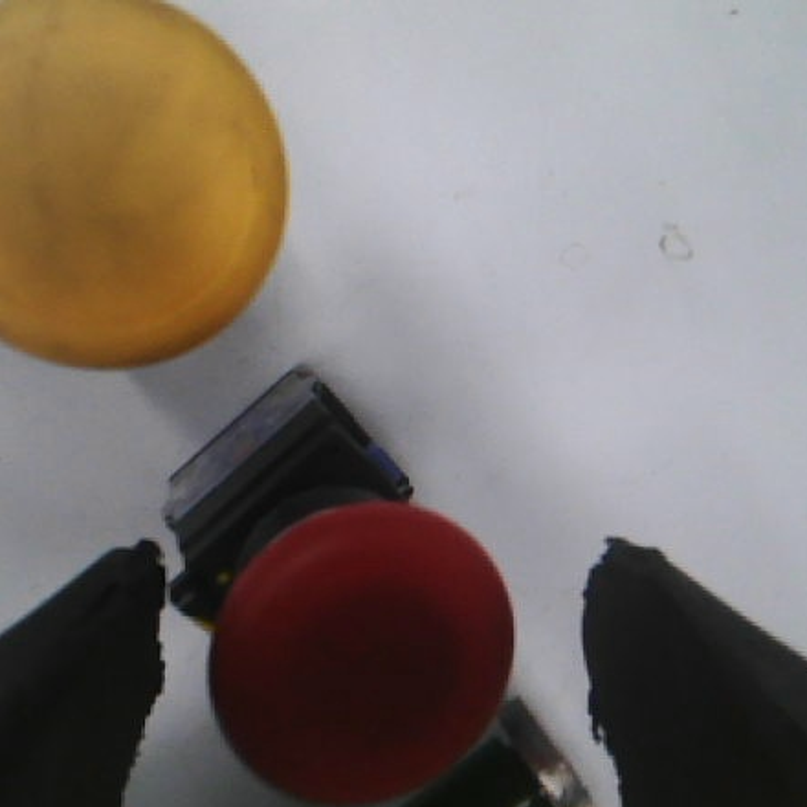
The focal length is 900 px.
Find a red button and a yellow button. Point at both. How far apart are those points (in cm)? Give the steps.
Red button: pixel (362, 659), depth ~ 10.8 cm
Yellow button: pixel (92, 160), depth ~ 8.9 cm
Difference across the image ~ 6.0 cm
Depth difference = 10.8 - 8.9 = 1.9 cm
Distance = sqrt(difference across the image**2 + depth difference**2) = sqrt(6.0**2 + 1.9**2) = 6.3 cm
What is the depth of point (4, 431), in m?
0.16
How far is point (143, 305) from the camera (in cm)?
9.3
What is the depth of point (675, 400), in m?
0.20
